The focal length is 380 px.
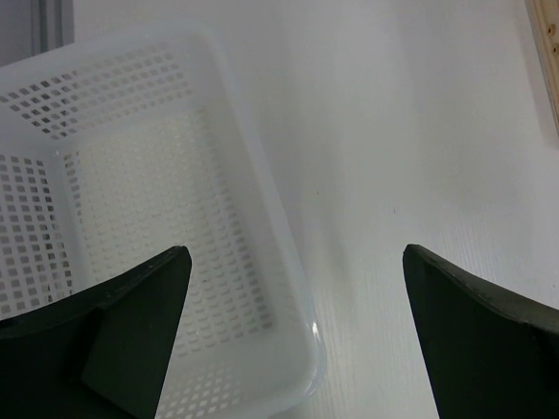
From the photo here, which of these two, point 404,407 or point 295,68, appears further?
point 295,68

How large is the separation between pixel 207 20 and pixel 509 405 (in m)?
0.475

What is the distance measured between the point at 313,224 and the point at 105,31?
1.111ft

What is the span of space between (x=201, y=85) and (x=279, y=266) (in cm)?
21.0

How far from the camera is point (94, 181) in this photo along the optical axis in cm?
43.2

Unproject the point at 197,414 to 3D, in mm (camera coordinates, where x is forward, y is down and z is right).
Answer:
(316, 172, -69)

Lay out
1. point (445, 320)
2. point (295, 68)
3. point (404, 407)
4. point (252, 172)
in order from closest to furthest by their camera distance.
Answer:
1. point (445, 320)
2. point (252, 172)
3. point (404, 407)
4. point (295, 68)

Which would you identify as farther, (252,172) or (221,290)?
(221,290)

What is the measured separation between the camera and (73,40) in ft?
1.492

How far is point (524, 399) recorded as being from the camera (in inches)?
2.66

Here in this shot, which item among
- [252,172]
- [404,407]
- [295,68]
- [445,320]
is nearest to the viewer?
[445,320]

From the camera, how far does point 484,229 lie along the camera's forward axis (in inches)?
15.85

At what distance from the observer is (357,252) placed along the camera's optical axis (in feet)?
1.338

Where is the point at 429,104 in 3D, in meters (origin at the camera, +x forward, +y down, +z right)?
(0.420, -0.121, 0.171)

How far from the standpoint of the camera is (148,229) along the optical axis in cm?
42.2

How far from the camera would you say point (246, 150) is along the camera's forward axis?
1.043 ft

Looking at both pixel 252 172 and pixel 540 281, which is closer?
pixel 252 172

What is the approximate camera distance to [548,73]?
1.336ft

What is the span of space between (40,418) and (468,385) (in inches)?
3.69

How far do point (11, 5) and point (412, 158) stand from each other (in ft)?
1.701

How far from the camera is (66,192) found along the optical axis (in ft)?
1.418

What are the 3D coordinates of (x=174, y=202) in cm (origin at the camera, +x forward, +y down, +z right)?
(42.5, -0.8, -11.8)

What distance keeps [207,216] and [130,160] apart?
4.37 inches
